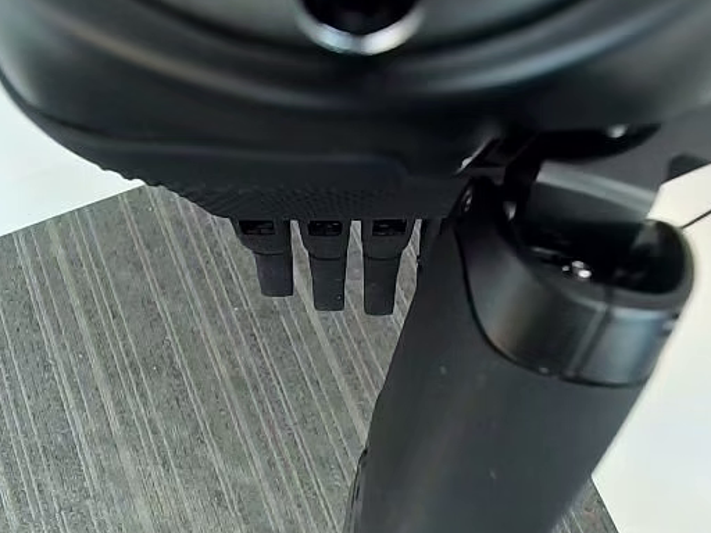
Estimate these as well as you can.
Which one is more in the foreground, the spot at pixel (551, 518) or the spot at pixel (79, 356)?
The spot at pixel (551, 518)
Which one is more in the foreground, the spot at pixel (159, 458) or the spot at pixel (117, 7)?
The spot at pixel (117, 7)
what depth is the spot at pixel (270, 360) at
About 571 millimeters
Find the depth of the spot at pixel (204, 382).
About 558 millimeters
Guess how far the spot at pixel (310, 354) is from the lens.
About 576 millimeters
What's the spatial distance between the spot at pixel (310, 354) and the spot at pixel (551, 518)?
About 526 millimeters
